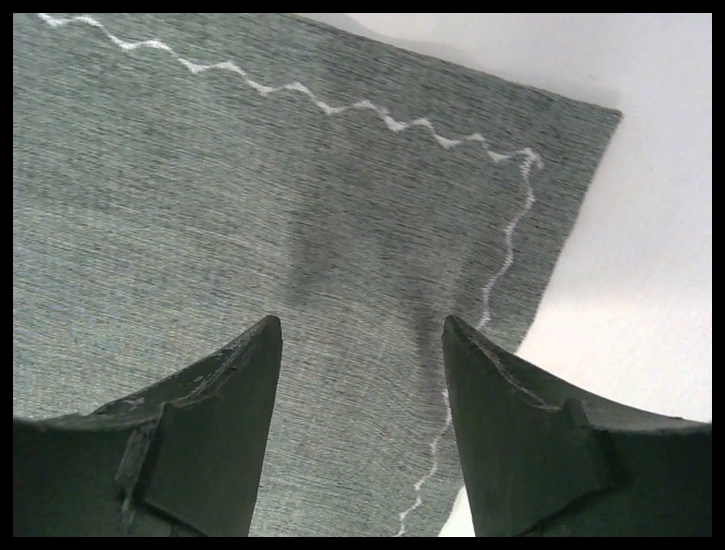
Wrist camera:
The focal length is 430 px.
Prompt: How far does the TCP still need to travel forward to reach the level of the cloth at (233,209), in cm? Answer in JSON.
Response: {"value_cm": 2.7}

